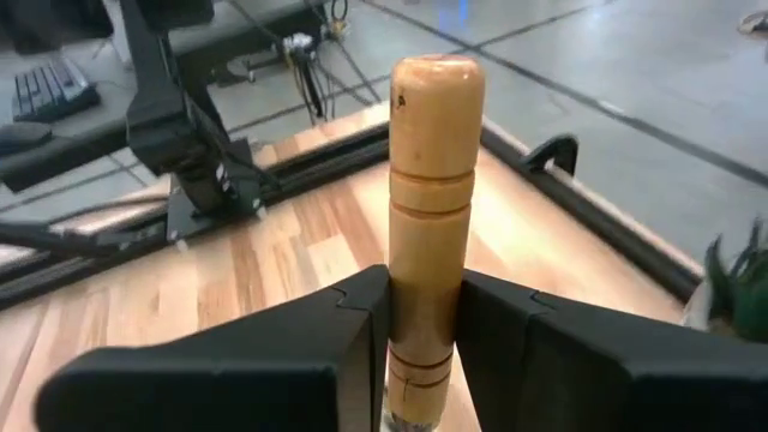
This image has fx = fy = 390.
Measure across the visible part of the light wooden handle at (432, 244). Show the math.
Physical size ≈ 1.7 cm
Opposite edges: (389, 243), (465, 245)
Size in the image = sqrt((465 - 389)^2 + (245 - 243)^2) = 76 px
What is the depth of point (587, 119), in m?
2.16
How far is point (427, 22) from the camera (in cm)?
384.0
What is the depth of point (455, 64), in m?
0.07
